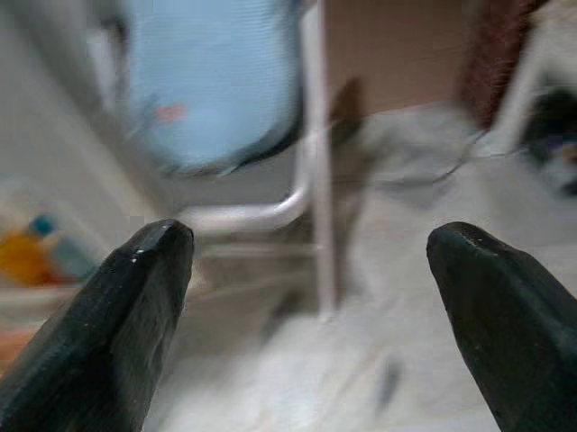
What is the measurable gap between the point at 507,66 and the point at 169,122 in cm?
91.0

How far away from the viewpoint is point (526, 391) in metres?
0.07

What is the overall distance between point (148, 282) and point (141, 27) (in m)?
0.66

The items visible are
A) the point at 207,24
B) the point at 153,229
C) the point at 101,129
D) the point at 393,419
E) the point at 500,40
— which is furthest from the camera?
the point at 500,40

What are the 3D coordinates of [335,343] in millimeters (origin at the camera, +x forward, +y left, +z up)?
(861, -112, -307)

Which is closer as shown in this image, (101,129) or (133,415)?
(133,415)

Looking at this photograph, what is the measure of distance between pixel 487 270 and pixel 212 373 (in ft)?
2.96

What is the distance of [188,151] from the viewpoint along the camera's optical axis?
623mm

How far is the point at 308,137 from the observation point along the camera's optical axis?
0.70m

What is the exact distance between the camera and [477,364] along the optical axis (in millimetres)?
80

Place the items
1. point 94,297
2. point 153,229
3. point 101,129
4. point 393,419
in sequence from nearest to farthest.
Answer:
point 94,297
point 153,229
point 101,129
point 393,419

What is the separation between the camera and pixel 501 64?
98.2 cm

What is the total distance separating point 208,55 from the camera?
592 millimetres

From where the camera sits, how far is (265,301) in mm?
947

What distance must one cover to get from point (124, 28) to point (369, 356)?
81.9cm

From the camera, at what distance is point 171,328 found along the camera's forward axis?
0.282ft

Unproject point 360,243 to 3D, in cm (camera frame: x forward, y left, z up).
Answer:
(100.3, -19.7, -8.4)

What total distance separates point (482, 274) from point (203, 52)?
61.1 centimetres

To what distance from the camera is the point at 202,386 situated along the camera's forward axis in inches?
33.70

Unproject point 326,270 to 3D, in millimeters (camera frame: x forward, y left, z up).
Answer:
(834, -88, -131)

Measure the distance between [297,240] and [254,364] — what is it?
1.140 feet

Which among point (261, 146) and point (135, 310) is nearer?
point (135, 310)

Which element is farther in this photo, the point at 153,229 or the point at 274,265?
the point at 274,265
